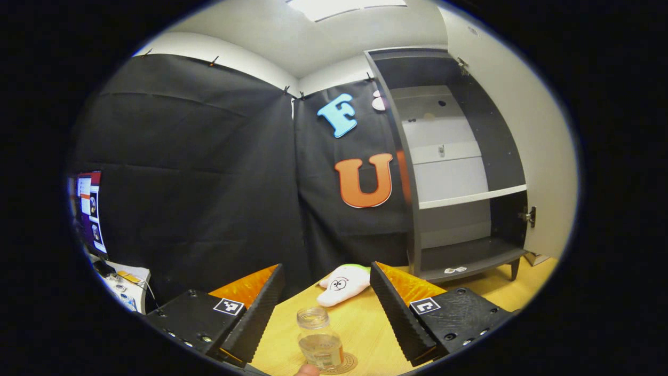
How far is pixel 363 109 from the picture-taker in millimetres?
893

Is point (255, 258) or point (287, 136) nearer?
point (255, 258)

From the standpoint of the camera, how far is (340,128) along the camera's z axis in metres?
0.924

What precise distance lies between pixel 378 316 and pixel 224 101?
44.04 inches

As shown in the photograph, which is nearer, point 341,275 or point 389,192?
point 341,275

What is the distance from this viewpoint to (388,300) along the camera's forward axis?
0.090m

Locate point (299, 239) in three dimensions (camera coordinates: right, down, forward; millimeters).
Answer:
(-179, 302, 843)

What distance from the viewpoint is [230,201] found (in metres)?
0.635

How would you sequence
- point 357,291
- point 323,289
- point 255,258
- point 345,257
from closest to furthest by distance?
point 357,291
point 323,289
point 255,258
point 345,257

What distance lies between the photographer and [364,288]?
430mm

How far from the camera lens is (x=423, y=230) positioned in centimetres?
51.3

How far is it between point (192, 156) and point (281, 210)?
20.17 inches

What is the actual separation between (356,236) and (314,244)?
249 millimetres

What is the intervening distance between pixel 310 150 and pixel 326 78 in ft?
3.963

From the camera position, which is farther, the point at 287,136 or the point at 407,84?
the point at 287,136

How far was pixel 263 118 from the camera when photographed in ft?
2.666

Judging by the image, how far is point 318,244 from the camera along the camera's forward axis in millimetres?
870

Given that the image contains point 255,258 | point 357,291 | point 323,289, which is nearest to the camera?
point 357,291

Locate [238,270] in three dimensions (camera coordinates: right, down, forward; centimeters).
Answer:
(-42.0, 41.3, 58.8)

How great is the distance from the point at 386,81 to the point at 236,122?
71.7 centimetres

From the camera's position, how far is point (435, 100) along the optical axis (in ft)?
1.811

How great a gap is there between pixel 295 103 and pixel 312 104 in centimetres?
12.1

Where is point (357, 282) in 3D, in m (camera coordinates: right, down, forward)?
(0.071, 0.313, 0.424)
